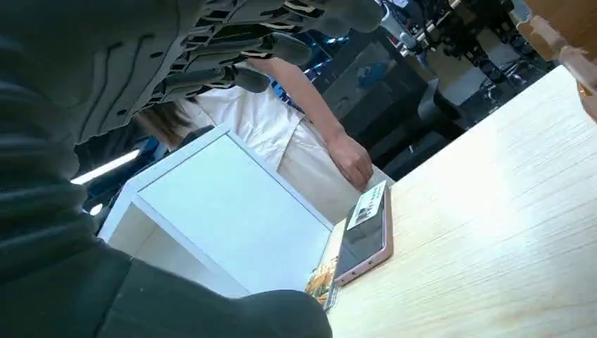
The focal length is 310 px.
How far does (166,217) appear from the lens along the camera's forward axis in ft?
1.049

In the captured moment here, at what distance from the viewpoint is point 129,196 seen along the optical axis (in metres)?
0.320

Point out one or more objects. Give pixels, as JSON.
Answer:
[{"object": "phone", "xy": [367, 240]}]

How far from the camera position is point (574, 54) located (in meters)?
0.107

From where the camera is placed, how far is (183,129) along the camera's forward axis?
29.06 inches
